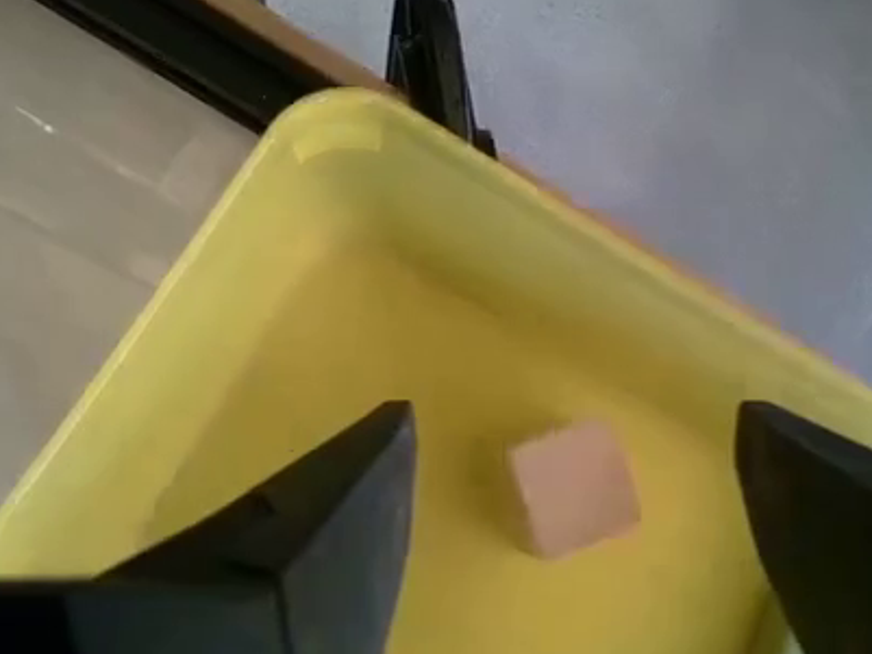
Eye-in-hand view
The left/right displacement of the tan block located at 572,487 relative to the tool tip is 0.8 centimeters right.
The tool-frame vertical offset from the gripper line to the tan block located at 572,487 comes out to 4.5 centimeters down.
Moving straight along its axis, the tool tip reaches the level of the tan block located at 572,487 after 5.6 centimeters.
